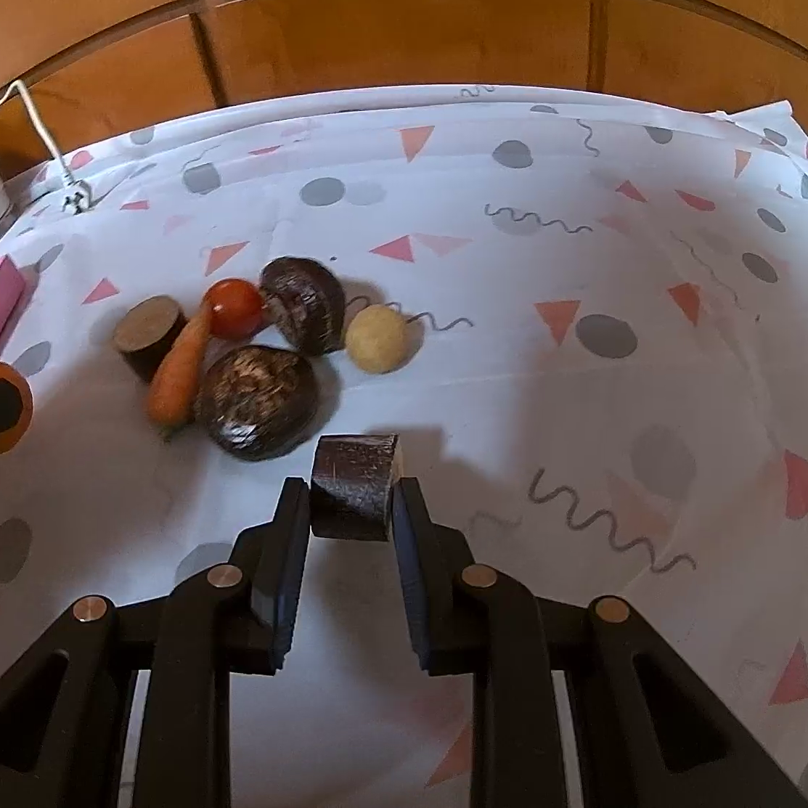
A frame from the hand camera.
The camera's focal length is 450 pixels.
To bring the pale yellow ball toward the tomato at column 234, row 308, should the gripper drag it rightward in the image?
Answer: no
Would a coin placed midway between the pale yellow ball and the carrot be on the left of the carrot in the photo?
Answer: no
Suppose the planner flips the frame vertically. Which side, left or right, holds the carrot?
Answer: left
